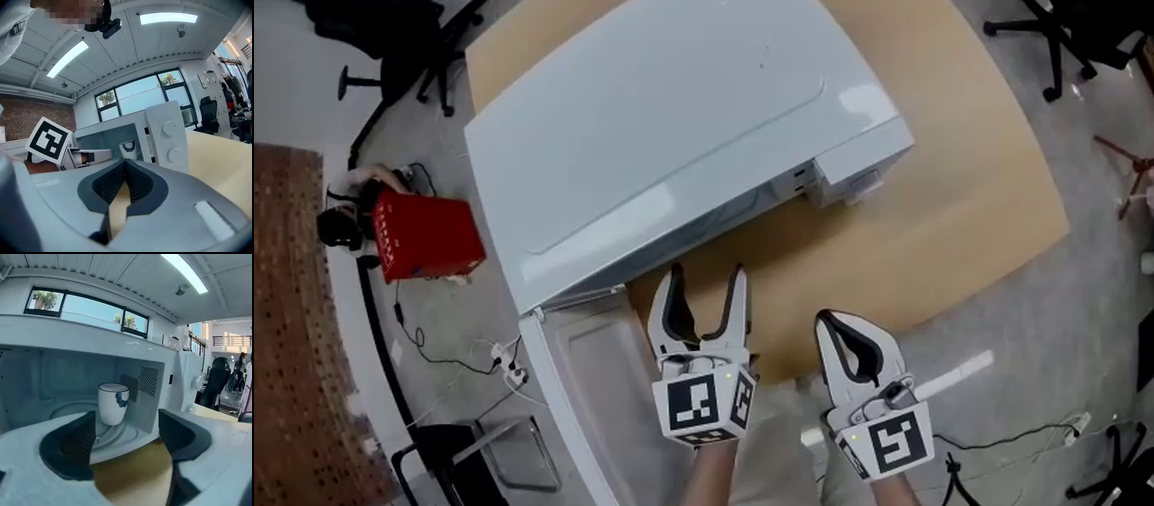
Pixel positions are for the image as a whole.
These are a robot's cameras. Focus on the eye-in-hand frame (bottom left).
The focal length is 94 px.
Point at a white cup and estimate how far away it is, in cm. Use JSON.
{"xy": [112, 403], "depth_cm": 19.4}
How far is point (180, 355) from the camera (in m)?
0.20
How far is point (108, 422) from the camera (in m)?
0.20
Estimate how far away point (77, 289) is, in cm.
181.9
